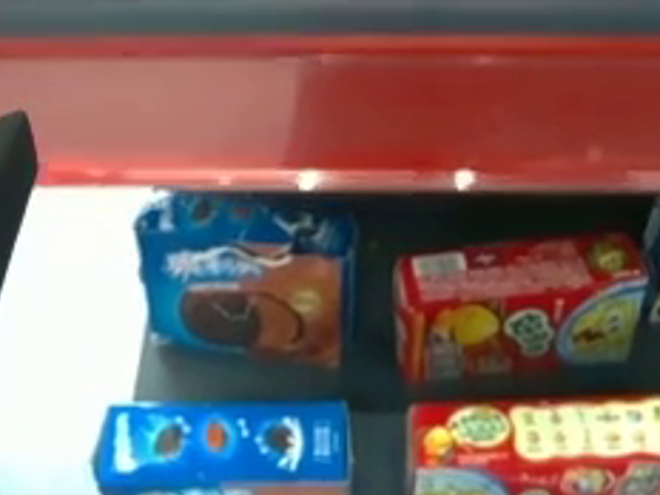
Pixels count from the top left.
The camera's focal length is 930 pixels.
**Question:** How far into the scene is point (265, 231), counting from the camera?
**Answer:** 54.2 cm

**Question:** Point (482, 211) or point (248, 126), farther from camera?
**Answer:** point (482, 211)

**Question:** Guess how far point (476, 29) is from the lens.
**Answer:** 24.1 cm

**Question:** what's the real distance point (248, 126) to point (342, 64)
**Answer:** 3.2 cm

